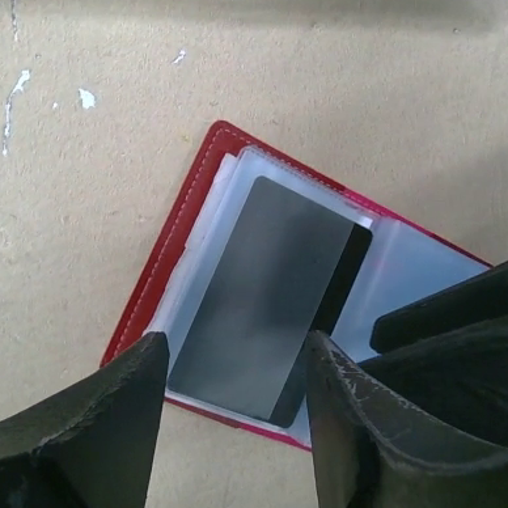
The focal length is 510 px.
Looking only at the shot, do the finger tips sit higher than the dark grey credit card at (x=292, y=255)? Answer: no
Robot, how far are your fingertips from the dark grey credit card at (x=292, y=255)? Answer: about 55 mm
